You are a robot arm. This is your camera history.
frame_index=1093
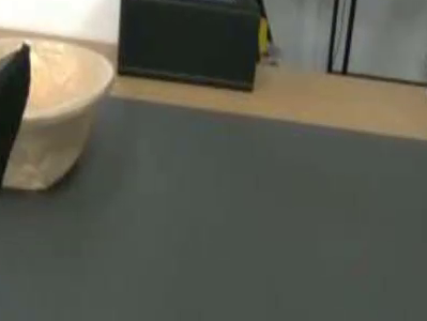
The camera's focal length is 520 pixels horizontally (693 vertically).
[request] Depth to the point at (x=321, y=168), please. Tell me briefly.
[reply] The camera is 0.564 m from the point at (x=321, y=168).
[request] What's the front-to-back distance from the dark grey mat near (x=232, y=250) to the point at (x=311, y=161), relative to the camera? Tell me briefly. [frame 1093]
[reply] By about 0.152 m.
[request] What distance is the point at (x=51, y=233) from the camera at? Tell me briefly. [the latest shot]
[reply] I'd say 0.406 m.
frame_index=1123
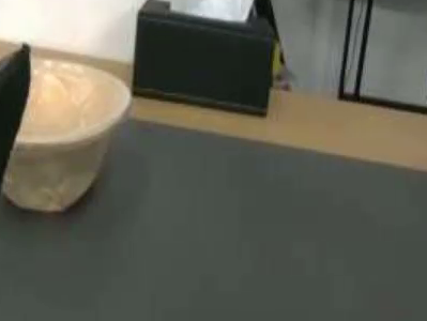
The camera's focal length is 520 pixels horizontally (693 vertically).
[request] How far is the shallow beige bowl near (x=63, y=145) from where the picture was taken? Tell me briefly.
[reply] The depth is 0.398 m.
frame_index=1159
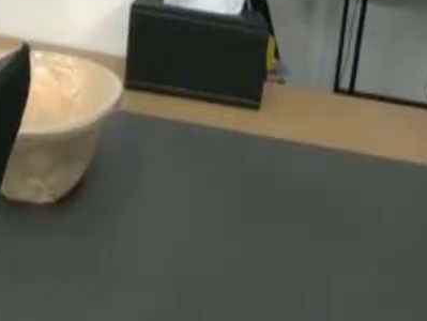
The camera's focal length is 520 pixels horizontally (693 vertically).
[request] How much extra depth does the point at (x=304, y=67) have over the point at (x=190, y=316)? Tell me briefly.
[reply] It's 2.532 m farther away.
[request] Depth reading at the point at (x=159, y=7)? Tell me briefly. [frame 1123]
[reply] Depth: 0.762 m.
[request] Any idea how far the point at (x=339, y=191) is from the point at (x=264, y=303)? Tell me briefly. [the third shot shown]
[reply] approx 0.205 m
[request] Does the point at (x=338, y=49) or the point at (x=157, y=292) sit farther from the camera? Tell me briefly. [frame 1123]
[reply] I'd go with the point at (x=338, y=49).
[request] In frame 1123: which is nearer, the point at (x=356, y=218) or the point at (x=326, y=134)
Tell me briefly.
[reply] That's the point at (x=356, y=218).
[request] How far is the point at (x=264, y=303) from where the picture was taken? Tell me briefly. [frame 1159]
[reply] Estimated at 0.398 m.
